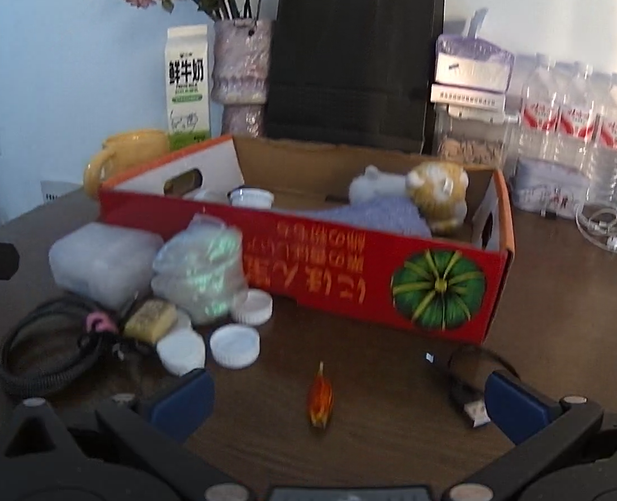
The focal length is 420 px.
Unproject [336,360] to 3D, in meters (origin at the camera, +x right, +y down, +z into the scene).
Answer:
(0.016, 0.066, 0.245)

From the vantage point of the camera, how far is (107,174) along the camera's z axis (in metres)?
0.47

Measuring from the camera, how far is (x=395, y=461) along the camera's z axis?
0.583 feet

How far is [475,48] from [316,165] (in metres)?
0.26

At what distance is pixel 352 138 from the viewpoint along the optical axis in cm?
61.1

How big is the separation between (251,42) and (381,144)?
0.27 metres

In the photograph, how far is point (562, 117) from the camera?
518 millimetres

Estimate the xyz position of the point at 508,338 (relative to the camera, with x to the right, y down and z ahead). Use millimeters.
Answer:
(140, 61, 264)

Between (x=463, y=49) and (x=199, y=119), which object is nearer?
(x=463, y=49)

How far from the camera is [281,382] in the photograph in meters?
0.23

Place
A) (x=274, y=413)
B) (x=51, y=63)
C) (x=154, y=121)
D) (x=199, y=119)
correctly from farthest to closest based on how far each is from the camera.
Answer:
1. (x=51, y=63)
2. (x=154, y=121)
3. (x=199, y=119)
4. (x=274, y=413)

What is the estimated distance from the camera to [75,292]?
0.954ft

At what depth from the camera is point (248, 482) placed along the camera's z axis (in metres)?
0.17

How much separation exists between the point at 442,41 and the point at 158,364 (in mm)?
495

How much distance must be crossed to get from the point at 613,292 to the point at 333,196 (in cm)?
33.0

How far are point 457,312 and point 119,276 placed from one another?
0.23 m

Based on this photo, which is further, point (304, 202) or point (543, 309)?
point (304, 202)

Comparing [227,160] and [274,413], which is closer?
[274,413]

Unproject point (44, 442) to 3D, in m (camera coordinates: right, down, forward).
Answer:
(-0.058, 0.039, 0.069)

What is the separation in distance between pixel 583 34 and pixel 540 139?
20.4 centimetres

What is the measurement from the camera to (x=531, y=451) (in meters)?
0.06

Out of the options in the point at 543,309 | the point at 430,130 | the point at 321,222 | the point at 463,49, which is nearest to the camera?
the point at 321,222

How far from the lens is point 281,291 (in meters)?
0.29
